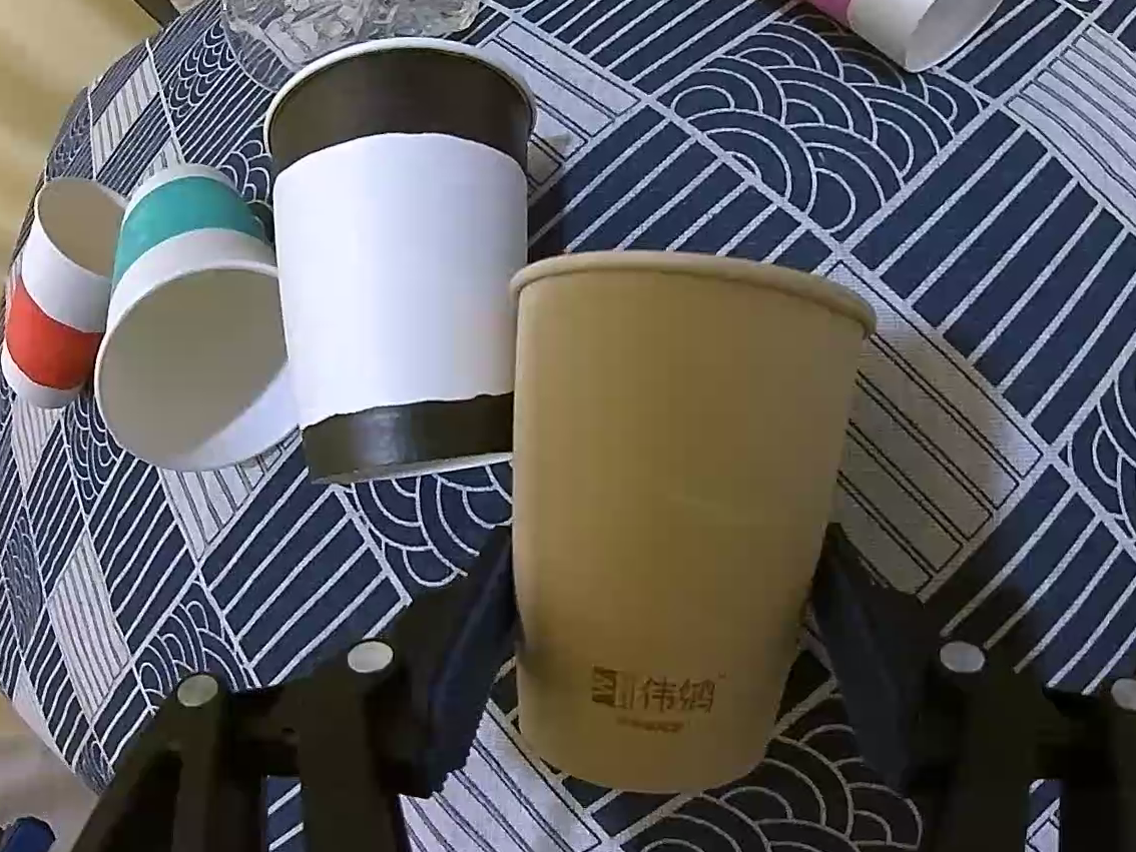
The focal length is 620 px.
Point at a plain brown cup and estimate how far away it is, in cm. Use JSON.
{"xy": [681, 398], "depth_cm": 8.4}
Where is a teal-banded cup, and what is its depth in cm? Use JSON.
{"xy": [192, 376], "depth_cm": 13.6}
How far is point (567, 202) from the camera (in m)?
0.168
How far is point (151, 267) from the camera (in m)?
0.112
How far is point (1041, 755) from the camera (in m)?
0.061
